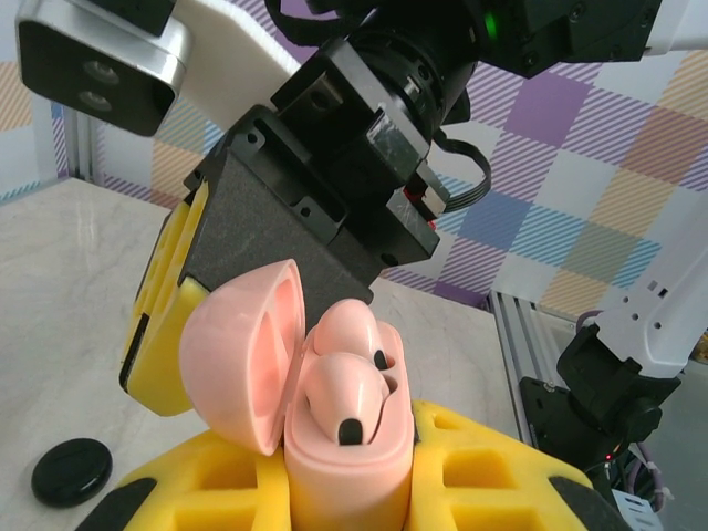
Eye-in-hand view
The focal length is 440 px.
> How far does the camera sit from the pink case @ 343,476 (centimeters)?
5.7 centimeters.
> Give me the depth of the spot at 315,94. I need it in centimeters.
12.1 centimeters.
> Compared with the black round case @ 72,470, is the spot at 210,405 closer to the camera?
Yep.
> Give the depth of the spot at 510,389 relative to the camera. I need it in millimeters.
534 millimeters.
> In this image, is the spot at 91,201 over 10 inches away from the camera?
Yep.
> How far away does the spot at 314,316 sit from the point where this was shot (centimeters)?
12.0 centimeters.
